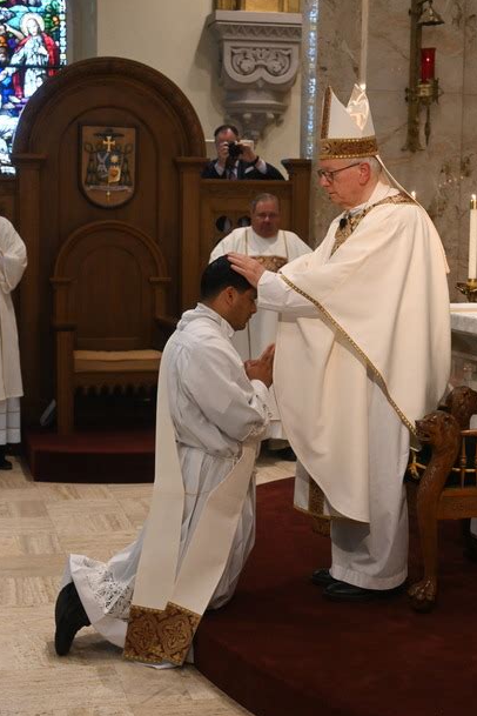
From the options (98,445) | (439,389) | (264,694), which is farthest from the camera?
(98,445)

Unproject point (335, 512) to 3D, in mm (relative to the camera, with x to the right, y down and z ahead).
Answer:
(330, 524, 4177)

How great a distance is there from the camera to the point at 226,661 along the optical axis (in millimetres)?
3793

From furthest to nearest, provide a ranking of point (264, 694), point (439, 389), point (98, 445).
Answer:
1. point (98, 445)
2. point (439, 389)
3. point (264, 694)

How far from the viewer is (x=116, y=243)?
8.04 m

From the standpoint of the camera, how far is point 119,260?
8.06 meters

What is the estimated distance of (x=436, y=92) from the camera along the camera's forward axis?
25.4 feet

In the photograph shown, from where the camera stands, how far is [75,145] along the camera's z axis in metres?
8.04

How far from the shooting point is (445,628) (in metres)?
3.95

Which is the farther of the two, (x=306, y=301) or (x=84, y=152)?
(x=84, y=152)

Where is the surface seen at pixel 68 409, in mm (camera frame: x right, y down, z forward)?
(-1037, 316, 7496)

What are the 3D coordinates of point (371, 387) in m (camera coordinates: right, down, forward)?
(0.46, 0.10, 4.24)

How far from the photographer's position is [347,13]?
7.68 metres

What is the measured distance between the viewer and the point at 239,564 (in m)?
4.12

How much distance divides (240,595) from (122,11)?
783 centimetres

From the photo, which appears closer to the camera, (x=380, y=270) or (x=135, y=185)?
(x=380, y=270)

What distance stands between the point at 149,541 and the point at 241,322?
2.54 ft

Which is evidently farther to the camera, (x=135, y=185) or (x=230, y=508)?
(x=135, y=185)

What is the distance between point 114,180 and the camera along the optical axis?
26.5 ft

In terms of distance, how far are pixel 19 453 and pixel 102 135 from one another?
213 cm

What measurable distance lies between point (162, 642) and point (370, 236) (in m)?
1.52

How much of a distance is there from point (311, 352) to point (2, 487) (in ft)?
10.3

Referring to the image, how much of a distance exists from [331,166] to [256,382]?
2.70 ft
